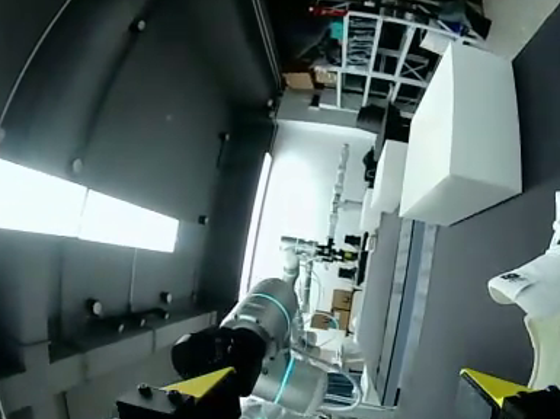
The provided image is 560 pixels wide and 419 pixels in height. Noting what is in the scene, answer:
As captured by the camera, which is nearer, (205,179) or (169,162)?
(169,162)

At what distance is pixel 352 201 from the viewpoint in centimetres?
424.3

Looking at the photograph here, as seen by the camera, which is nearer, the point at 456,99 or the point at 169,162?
the point at 456,99

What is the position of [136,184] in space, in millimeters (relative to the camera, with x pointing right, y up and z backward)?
(-1672, 347, -3257)

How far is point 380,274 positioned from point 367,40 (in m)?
2.818

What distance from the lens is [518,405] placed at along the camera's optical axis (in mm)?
48

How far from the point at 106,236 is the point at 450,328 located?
1.909 metres

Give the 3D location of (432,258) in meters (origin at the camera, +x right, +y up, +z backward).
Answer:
(0.458, -0.139, -0.830)

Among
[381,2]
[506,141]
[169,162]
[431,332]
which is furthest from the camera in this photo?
[169,162]

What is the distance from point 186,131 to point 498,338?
4.243m

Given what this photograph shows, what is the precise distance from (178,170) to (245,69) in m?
1.847

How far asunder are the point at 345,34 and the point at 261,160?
2.608 m

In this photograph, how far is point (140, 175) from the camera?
10.824 ft

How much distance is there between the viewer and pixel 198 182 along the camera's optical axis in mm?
4652

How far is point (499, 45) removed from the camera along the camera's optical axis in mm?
1912

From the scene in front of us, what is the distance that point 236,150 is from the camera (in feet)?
17.279

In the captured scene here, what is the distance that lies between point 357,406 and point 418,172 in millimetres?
1999

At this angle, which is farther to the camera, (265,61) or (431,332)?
(265,61)

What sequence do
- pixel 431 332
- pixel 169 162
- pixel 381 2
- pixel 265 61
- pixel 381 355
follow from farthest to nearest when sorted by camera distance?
pixel 265 61 > pixel 169 162 > pixel 381 2 > pixel 381 355 > pixel 431 332

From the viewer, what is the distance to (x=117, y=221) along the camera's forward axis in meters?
1.832

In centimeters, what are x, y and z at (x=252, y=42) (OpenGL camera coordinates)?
(-54.1, 252.4, -415.3)

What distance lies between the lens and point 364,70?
3.744 metres

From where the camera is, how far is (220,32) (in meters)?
3.576
